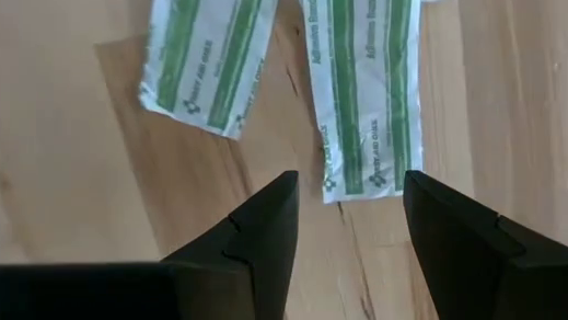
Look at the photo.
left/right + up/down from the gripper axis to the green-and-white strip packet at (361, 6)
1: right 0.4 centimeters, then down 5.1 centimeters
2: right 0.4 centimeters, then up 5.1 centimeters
2
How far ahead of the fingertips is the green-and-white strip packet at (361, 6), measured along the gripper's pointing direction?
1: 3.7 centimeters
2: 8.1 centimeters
1
